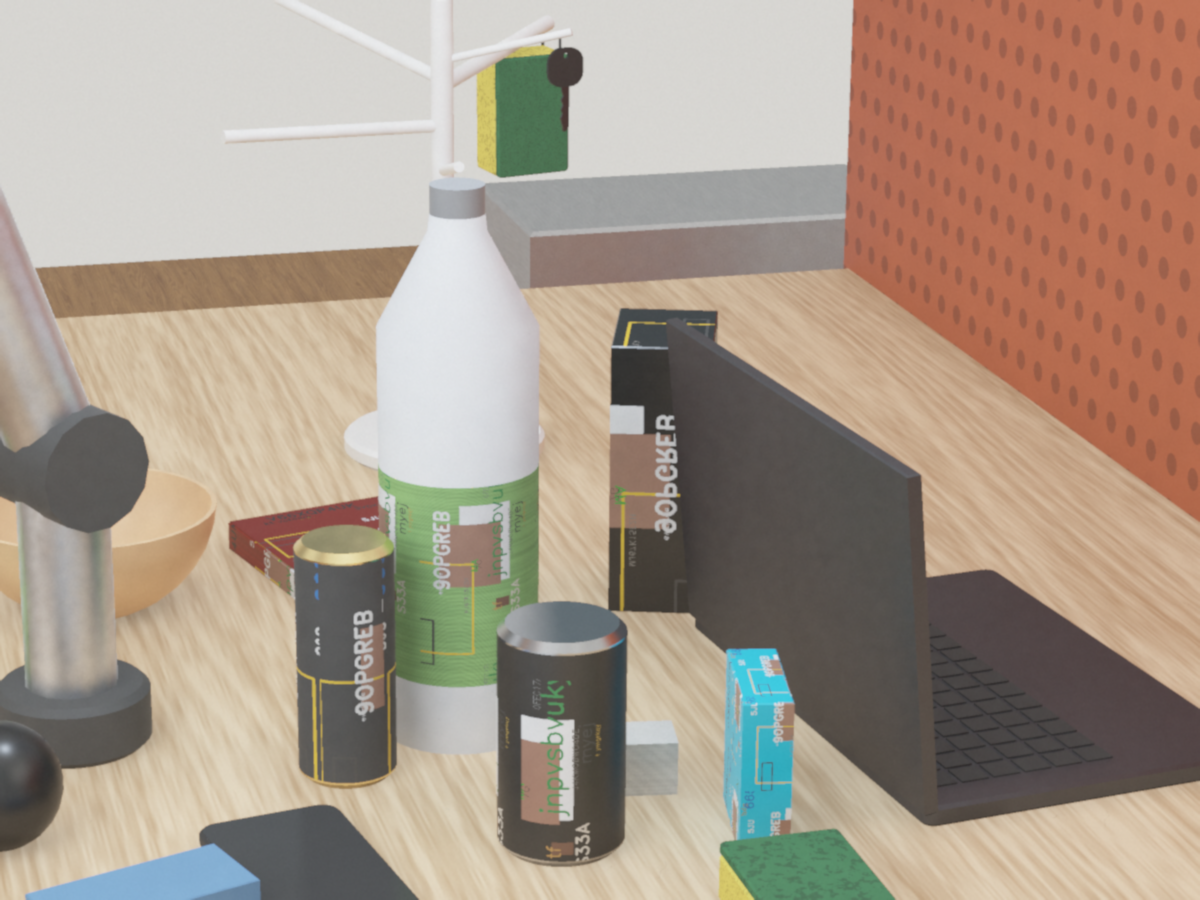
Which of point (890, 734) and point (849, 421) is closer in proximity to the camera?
point (890, 734)

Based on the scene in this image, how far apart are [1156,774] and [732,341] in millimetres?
885

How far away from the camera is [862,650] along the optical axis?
159.0 centimetres

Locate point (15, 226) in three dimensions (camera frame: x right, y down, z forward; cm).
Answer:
(-30.0, -11.5, 153.5)

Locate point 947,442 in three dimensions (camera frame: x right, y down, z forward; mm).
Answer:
(254, -5, 2183)

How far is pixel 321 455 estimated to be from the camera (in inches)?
84.30

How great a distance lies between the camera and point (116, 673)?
164.9 cm

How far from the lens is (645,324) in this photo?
1.848 metres

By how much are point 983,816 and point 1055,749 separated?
0.259 feet

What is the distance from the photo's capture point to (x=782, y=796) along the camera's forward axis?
1.517 metres

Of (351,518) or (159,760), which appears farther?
(351,518)

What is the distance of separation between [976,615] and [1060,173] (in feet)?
1.632

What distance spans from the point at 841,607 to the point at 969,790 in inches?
4.66

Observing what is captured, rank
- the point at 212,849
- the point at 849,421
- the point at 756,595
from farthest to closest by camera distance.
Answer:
the point at 849,421
the point at 756,595
the point at 212,849

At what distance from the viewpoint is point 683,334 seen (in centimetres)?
174.1

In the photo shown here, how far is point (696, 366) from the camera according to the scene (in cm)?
173.2

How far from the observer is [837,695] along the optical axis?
163.5cm
